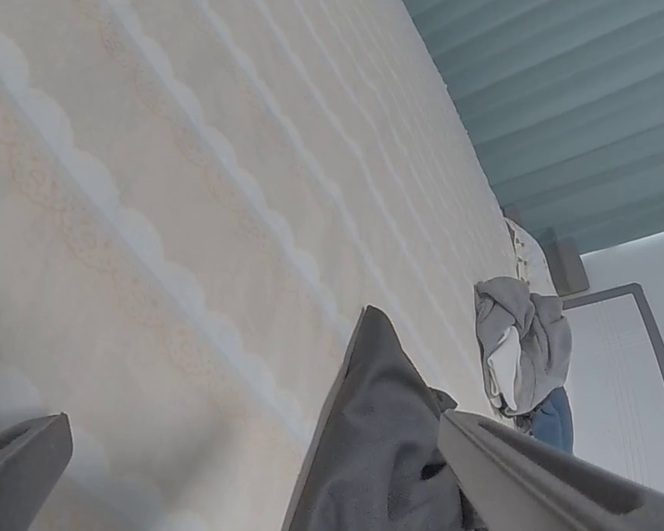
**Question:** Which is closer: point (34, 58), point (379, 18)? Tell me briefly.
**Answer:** Looks like point (34, 58).

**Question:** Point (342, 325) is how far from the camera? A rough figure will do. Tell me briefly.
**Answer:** Roughly 265 mm from the viewpoint.

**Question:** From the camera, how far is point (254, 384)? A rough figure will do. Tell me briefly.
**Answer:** Roughly 183 mm from the viewpoint.

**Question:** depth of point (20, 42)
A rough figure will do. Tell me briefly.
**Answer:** Close to 108 mm.

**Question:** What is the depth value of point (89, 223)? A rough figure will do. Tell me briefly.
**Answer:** Around 126 mm.

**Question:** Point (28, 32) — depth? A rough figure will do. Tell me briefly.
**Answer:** 111 mm.

